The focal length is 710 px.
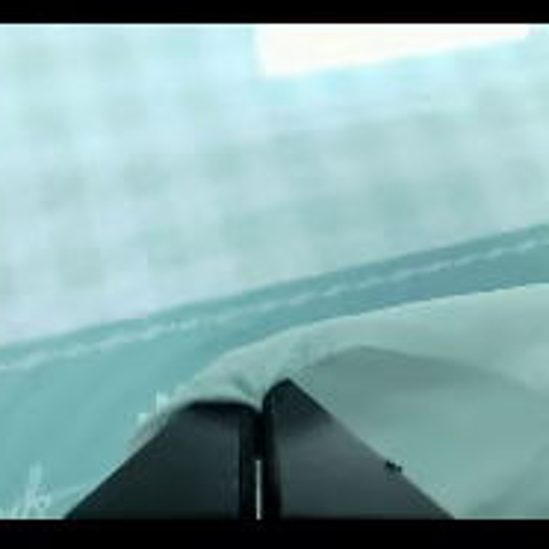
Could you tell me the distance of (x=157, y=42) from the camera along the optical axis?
0.733 metres

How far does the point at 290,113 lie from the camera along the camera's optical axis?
723mm

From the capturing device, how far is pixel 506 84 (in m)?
0.781

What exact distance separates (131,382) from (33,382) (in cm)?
7.9

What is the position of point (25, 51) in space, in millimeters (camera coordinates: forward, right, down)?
(705, -248, -222)

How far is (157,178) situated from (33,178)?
0.113m

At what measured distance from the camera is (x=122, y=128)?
0.686 metres

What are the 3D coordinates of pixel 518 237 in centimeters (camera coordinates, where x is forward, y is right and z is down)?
(70.9, 24.2, -3.7)

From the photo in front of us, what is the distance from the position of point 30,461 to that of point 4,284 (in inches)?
6.06

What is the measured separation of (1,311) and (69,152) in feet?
0.547

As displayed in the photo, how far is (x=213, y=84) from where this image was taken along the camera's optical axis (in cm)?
72.4

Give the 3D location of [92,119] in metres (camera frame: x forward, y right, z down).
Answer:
(0.685, -0.175, -0.150)

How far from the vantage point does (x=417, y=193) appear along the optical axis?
0.710 metres

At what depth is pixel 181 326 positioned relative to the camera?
0.617 meters

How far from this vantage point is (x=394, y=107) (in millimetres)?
746

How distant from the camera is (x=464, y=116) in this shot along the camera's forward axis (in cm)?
75.6

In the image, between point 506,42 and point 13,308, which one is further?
point 506,42

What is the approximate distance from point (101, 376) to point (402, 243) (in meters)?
0.306

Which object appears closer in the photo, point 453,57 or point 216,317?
point 216,317

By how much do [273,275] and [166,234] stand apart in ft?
0.342
